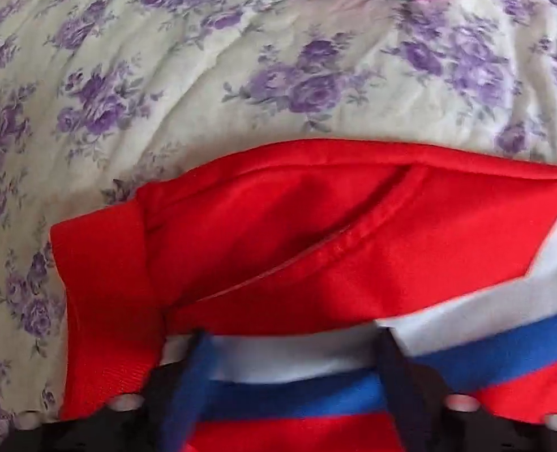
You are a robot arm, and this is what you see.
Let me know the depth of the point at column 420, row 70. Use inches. 5.3 in
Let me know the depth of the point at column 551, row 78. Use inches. 5.4 in
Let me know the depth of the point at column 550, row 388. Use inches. 3.6 in
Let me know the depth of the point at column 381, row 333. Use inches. 3.9 in
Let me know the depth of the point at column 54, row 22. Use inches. 7.0 in
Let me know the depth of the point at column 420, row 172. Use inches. 4.1 in
